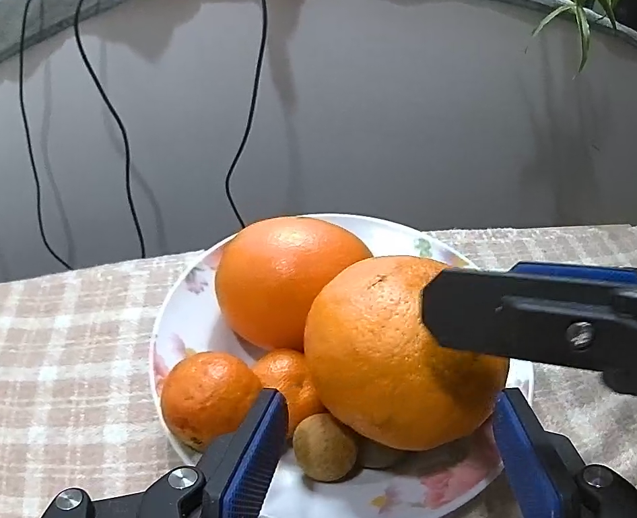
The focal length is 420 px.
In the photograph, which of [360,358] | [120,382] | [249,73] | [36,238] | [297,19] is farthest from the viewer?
[36,238]

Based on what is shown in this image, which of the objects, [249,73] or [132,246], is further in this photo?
[132,246]

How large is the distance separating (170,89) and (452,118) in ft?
0.986

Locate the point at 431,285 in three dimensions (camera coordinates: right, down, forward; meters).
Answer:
(0.026, 0.006, 0.094)

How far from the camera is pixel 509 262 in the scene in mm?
278

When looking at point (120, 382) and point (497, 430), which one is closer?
point (497, 430)

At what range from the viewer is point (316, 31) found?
1.132 feet

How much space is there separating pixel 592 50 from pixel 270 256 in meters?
0.478

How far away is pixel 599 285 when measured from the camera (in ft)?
0.218

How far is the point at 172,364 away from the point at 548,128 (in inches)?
19.69

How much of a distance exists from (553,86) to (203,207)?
43.5 centimetres

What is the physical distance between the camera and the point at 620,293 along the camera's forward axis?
2.34 inches

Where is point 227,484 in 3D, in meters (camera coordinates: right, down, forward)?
(-0.021, 0.047, 0.077)

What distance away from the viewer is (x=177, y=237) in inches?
18.42

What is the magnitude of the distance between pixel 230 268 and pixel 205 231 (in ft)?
1.021

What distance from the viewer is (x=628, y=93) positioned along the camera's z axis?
0.421 m

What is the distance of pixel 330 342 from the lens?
121 mm

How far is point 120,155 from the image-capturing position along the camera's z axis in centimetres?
38.7

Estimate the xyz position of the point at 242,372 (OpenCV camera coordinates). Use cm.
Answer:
(-2.7, 3.8, 13.8)

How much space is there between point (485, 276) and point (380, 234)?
0.524ft

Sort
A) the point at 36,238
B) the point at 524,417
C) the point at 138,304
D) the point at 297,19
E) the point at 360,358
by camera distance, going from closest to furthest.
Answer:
the point at 524,417 → the point at 360,358 → the point at 138,304 → the point at 297,19 → the point at 36,238

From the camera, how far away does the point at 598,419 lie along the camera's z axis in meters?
0.178

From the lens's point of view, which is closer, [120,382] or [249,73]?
[120,382]
